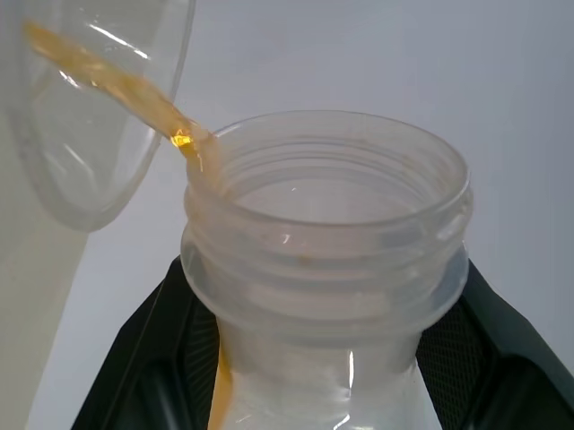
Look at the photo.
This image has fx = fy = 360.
> Depth to the point at 411,348, please.
7.6cm
> How far is the point at 191,278 from me, looking through this camera?
7.2cm
> Can you estimate how far the point at 473,380 is from the point at 113,360?
6.4cm
> What distance separates the point at 144,338 from the camera?
6.1cm
> Depth reading at the point at 479,369?
6.3cm
